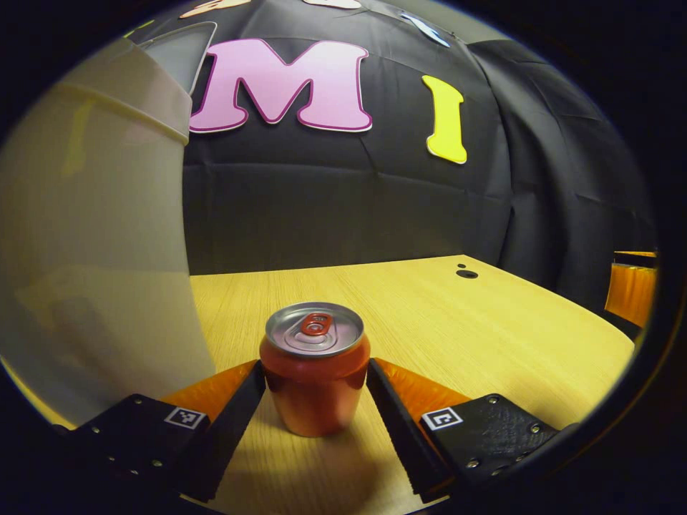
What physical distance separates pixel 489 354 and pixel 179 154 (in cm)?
39.9

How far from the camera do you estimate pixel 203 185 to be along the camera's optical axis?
1.126 feet

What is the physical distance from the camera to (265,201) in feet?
1.302

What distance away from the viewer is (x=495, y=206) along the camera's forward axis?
605mm

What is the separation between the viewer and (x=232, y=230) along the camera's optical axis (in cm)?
39.9

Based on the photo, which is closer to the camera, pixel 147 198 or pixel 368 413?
pixel 147 198

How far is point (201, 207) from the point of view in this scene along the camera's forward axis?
359 mm

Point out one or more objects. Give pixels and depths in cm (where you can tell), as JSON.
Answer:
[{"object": "wooden desktop", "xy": [466, 329], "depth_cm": 28.4}, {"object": "red pop can", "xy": [315, 372], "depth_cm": 9.5}, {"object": "pale garbage bin", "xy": [86, 250]}]

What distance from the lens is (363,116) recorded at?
1.247 ft

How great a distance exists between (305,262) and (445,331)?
0.318 meters

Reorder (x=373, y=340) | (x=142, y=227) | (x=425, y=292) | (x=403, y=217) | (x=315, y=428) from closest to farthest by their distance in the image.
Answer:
1. (x=142, y=227)
2. (x=315, y=428)
3. (x=373, y=340)
4. (x=425, y=292)
5. (x=403, y=217)

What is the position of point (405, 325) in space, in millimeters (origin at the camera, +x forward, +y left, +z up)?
(298, -88, -106)

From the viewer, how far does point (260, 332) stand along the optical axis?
0.882ft

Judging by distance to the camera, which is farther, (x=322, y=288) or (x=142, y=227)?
(x=322, y=288)

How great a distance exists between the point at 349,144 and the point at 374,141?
57 millimetres

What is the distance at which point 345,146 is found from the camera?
15.73 inches

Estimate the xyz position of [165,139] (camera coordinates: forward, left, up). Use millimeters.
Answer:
(99, 115, 93)

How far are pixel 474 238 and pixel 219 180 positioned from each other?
0.694 meters
